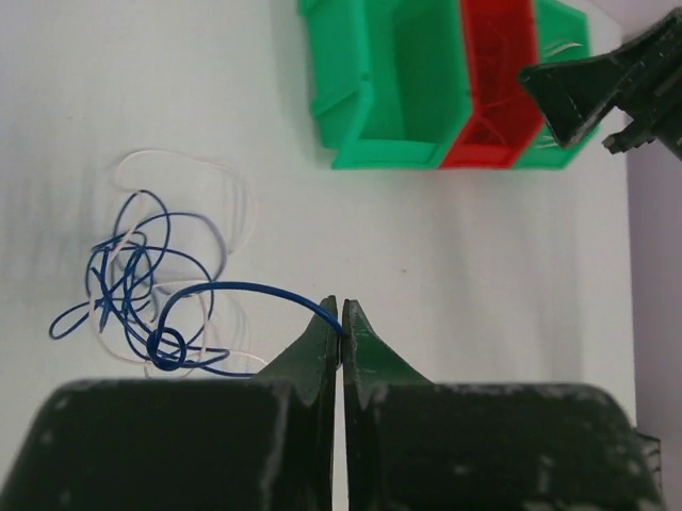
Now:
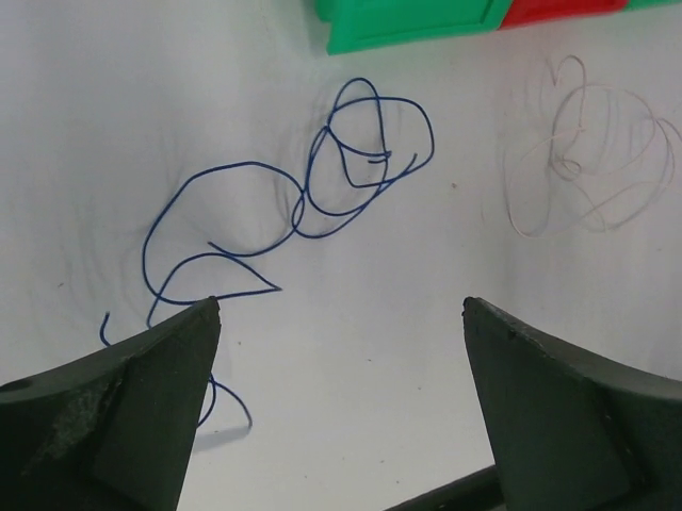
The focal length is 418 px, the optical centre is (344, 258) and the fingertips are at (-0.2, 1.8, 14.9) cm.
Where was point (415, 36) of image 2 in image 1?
[387, 166]
